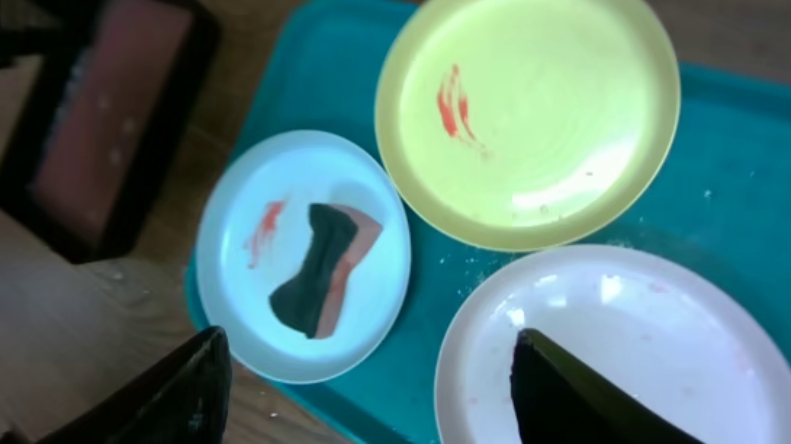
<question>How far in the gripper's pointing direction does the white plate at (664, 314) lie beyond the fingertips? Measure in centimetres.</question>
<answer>14.4 centimeters.</answer>
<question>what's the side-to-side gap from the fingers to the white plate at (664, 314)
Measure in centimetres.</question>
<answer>Right: 17.1 centimeters.</answer>
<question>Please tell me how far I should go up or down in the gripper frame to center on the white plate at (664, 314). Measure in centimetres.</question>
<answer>Down: 11.2 centimeters.</answer>
